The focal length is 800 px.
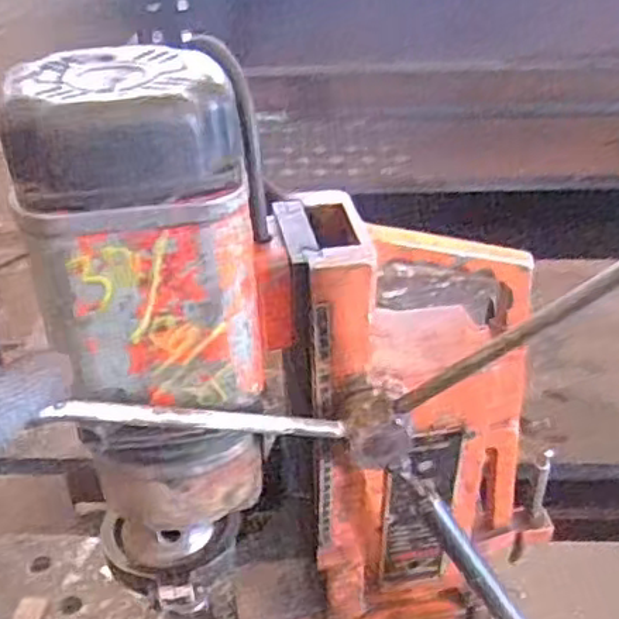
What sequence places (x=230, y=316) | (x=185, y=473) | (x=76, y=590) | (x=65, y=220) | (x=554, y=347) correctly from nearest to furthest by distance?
(x=65, y=220)
(x=230, y=316)
(x=185, y=473)
(x=76, y=590)
(x=554, y=347)

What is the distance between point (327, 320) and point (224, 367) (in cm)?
7.6

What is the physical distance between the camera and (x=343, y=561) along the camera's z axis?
2.225 ft

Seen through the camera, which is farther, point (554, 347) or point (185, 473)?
point (554, 347)

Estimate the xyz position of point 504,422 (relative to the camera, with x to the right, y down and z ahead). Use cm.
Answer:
(17.2, 10.0, 69.5)

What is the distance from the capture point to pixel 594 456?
1.12 m

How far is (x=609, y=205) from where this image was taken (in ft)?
6.67

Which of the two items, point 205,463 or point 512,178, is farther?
point 512,178

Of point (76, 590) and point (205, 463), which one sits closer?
point (205, 463)

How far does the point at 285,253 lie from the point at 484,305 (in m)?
0.19

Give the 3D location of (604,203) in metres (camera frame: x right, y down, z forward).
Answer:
(0.742, -0.260, 2.056)

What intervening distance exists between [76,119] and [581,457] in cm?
90.9

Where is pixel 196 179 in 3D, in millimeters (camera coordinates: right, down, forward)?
(-64, -72, 470)

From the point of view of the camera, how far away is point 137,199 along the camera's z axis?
0.47 meters

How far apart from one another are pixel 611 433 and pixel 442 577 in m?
0.50

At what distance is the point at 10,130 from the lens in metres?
0.44

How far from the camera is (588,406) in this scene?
111.7 cm

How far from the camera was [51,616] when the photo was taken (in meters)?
0.82

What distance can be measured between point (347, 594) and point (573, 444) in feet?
1.83

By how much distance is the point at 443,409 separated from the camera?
2.027 ft

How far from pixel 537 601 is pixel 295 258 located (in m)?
0.53

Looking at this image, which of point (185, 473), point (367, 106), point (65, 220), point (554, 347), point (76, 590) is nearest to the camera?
point (65, 220)

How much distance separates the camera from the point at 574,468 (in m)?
1.12
